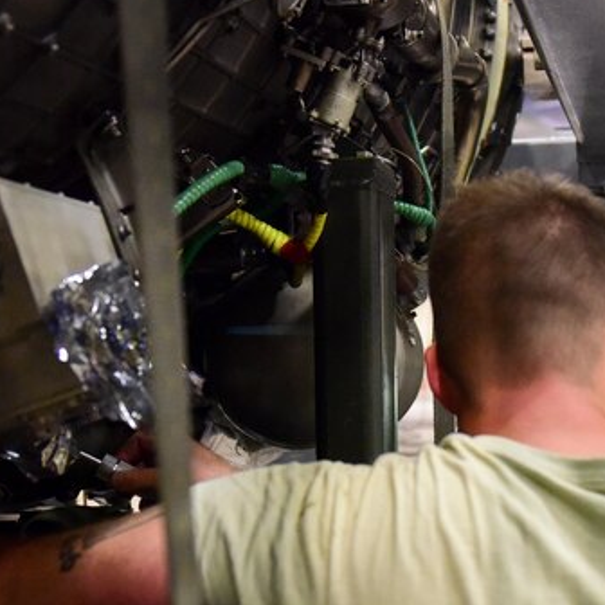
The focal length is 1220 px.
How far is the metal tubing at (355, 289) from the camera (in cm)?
134.1
